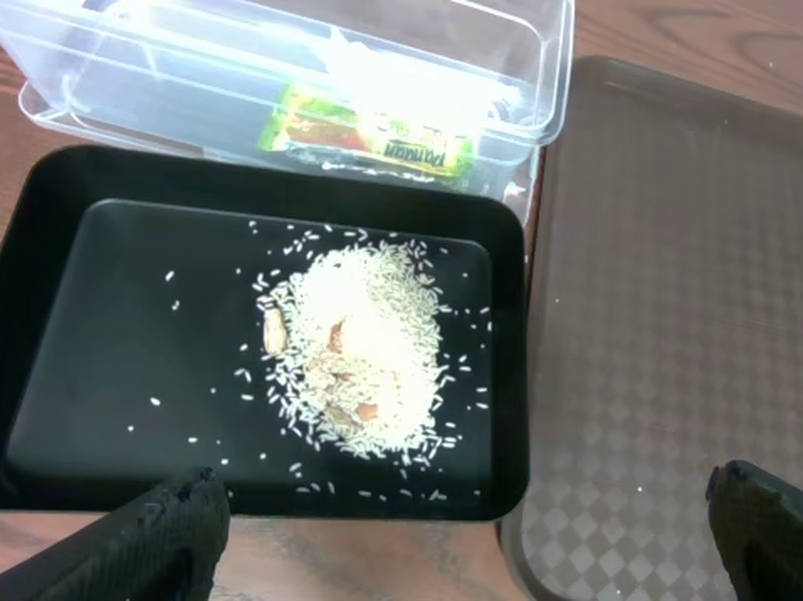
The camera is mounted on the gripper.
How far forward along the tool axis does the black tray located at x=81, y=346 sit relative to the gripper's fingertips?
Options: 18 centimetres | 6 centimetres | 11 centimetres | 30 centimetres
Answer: 18 centimetres
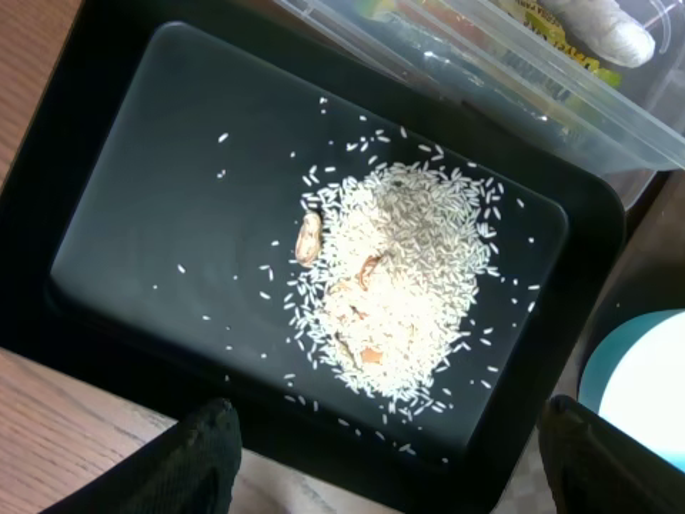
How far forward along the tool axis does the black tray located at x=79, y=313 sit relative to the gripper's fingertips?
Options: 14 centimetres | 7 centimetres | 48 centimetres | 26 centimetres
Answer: 14 centimetres
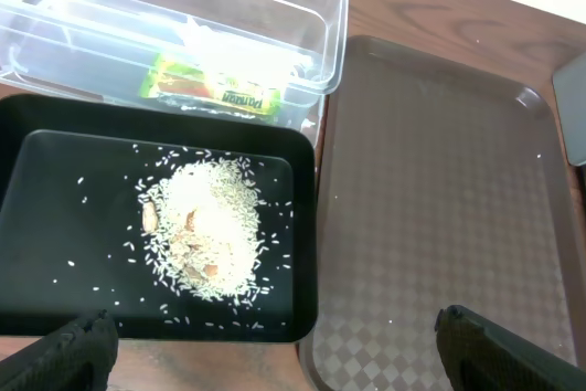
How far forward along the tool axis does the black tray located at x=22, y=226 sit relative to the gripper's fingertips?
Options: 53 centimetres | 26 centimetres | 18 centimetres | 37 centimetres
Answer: 18 centimetres
